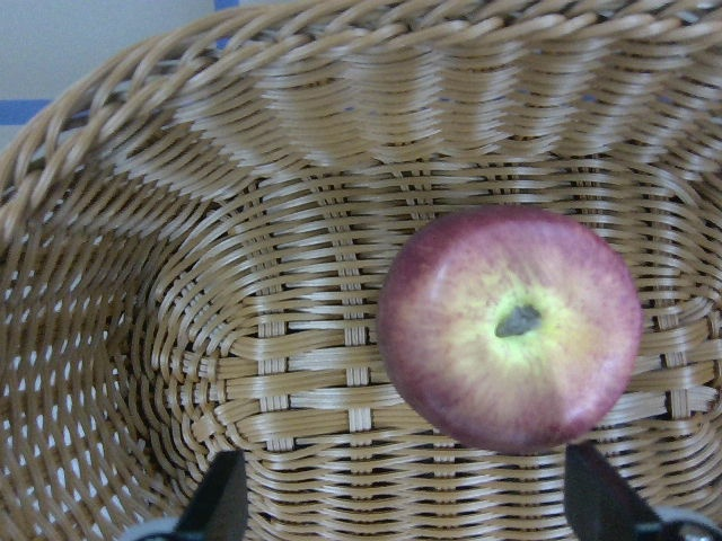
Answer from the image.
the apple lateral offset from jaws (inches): right: 1.0
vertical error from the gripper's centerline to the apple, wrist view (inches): up: 1.9
